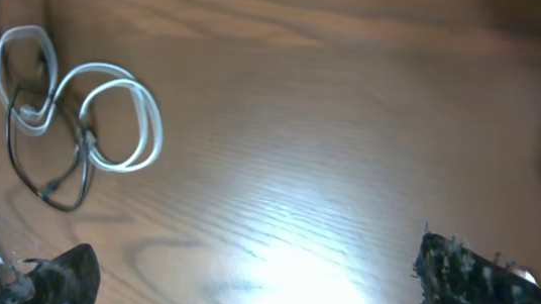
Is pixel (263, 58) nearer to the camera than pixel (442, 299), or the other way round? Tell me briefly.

pixel (442, 299)

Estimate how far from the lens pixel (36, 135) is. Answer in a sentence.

I'd estimate 353 millimeters.

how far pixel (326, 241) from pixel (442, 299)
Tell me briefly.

165 millimeters

